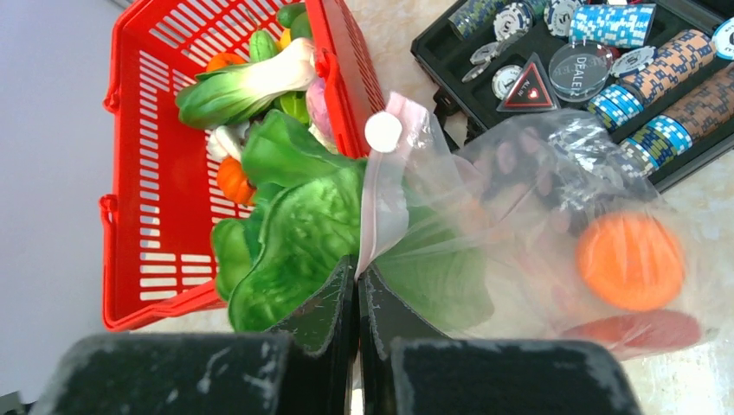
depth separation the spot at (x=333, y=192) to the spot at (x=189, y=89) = 35 centimetres.
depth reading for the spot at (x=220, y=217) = 54 centimetres.
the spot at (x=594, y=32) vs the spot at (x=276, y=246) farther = The spot at (x=594, y=32).
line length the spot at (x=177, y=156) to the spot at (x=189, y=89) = 9 centimetres.
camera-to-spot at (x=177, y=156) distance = 52 centimetres.
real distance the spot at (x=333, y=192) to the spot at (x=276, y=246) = 3 centimetres.
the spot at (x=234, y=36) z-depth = 58 centimetres.
